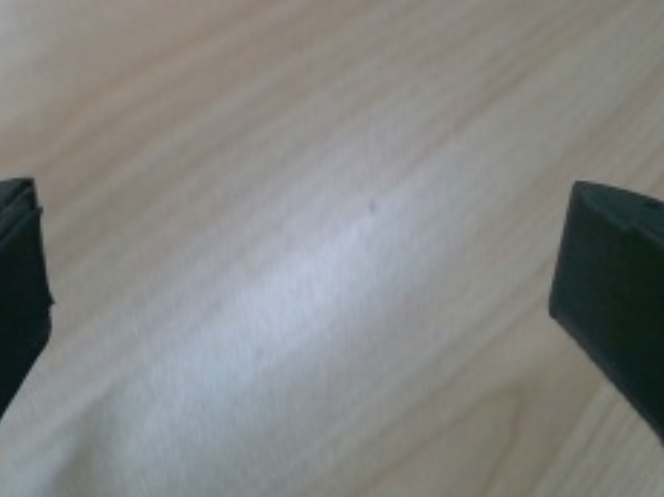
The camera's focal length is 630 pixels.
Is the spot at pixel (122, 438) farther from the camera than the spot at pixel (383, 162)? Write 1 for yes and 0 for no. 0
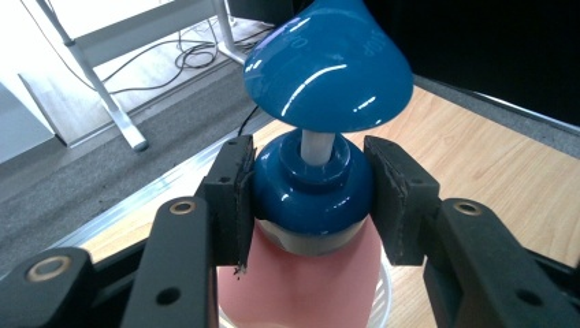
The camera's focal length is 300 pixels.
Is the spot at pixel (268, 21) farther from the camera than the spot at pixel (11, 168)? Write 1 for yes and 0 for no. 1
